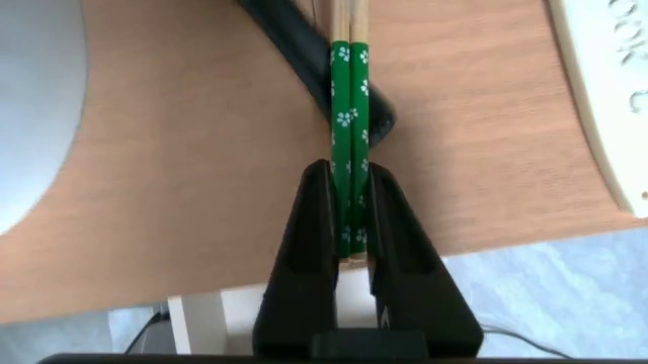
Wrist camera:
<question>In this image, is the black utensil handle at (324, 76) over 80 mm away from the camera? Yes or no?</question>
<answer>Yes.</answer>
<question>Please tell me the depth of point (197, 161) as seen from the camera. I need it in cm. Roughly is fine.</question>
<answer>16 cm.</answer>
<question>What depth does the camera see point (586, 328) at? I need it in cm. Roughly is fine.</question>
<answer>92 cm.</answer>
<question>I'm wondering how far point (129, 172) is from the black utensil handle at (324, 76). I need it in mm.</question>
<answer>106 mm.</answer>
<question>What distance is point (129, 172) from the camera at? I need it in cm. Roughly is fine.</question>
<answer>16 cm.</answer>
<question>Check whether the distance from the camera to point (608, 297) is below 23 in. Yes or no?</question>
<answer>No.</answer>
